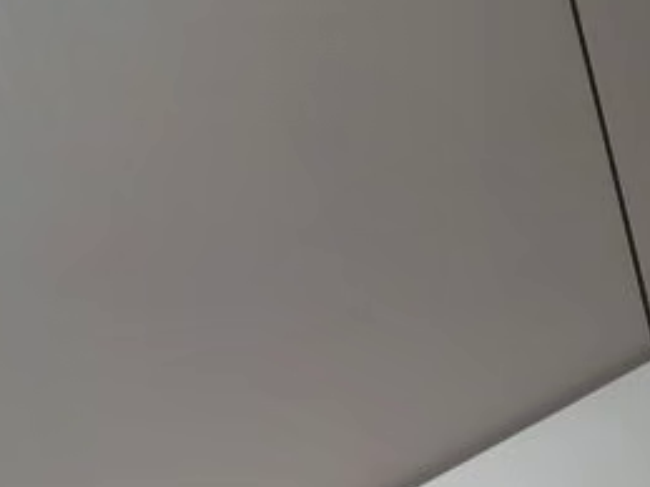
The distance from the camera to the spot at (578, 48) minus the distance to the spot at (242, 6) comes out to 8.3 centimetres.
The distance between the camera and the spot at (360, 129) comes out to 56.1 centimetres.
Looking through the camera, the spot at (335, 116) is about 55.4 centimetres away.
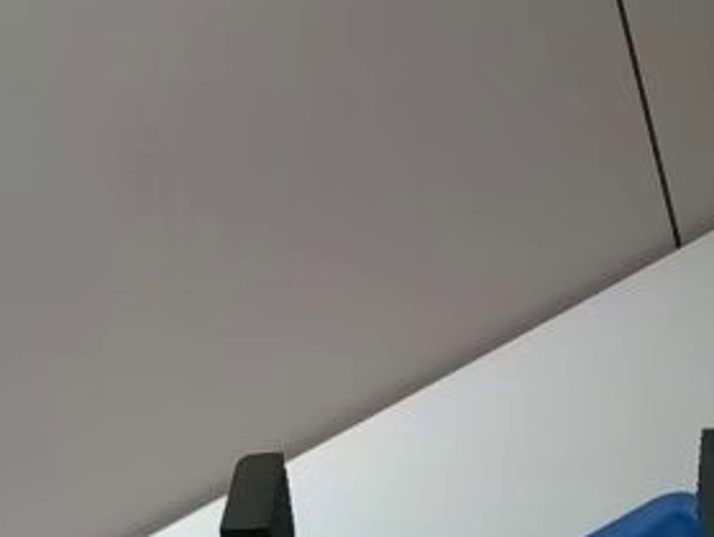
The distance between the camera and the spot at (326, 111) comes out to 55.1 centimetres.
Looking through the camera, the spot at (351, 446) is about 57.0 centimetres away.
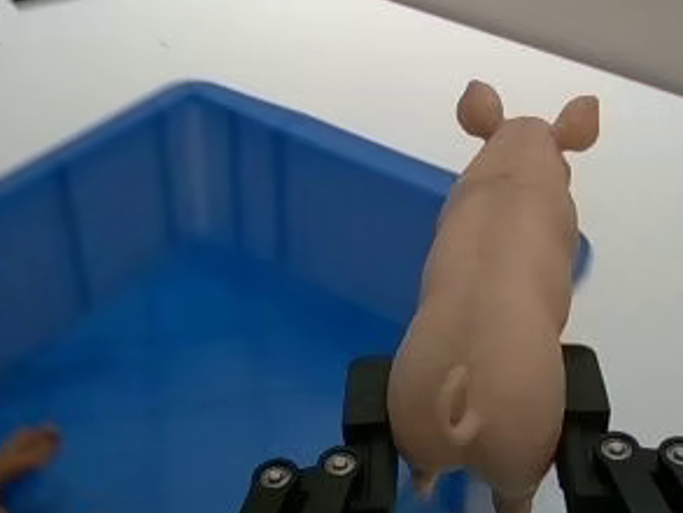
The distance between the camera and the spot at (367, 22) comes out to 57.6 centimetres.
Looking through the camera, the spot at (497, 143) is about 18.6 centimetres away.
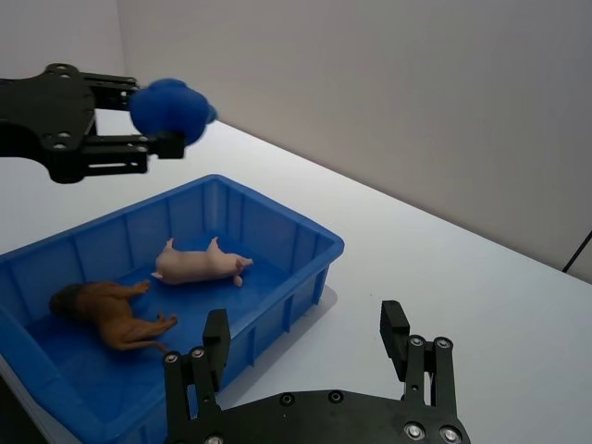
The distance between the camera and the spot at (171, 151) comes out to 23.1 centimetres.
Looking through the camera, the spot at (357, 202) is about 54.6 centimetres away.
